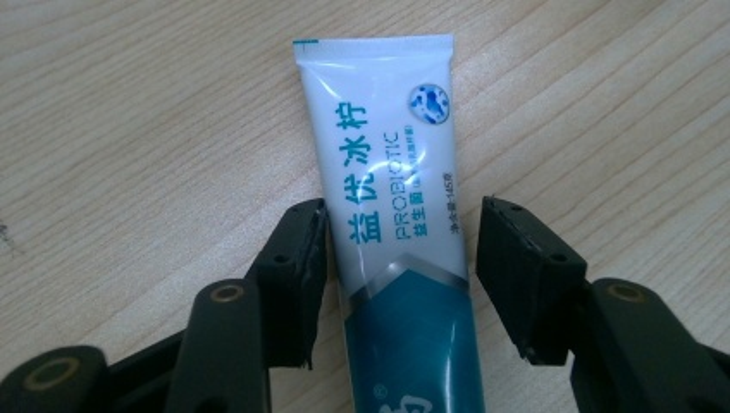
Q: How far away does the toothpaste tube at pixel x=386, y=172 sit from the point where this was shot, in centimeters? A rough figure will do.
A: 8 cm
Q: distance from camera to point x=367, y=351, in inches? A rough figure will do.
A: 3 in
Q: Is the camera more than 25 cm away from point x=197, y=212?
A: No
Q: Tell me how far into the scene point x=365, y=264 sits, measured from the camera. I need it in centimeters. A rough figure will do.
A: 8 cm
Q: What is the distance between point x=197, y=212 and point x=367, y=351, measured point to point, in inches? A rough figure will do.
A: 3 in
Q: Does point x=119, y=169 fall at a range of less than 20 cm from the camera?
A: Yes
